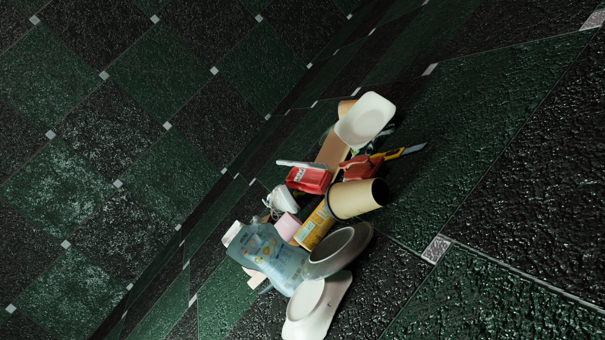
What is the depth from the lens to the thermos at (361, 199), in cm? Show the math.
Edges: (325, 206), (388, 185)
Actual size parallel to the image plane ~ 14.5 cm
Apparent size = sqrt((388 - 325)**2 + (206 - 185)**2) = 66 px
Focal length ~ 430 px
Distance = focal length * actual size / apparent size = 430 * 14.5 / 66 = 94.5 cm
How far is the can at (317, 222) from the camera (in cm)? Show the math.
Edges: (324, 202), (294, 239)
Actual size parallel to the image plane ~ 11.6 cm
Apparent size = sqrt((324 - 294)**2 + (239 - 202)**2) = 48 px
Distance = focal length * actual size / apparent size = 430 * 11.6 / 48 = 103.9 cm
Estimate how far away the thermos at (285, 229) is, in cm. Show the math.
Edges: (273, 213), (249, 276)
Actual size parallel to the image plane ~ 18.6 cm
Apparent size = sqrt((273 - 249)**2 + (276 - 213)**2) = 67 px
Distance = focal length * actual size / apparent size = 430 * 18.6 / 67 = 119.4 cm
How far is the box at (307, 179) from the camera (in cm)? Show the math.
Edges: (276, 164), (328, 167)
Actual size parallel to the image plane ~ 15.3 cm
Apparent size = sqrt((328 - 276)**2 + (167 - 164)**2) = 52 px
Distance = focal length * actual size / apparent size = 430 * 15.3 / 52 = 126.5 cm
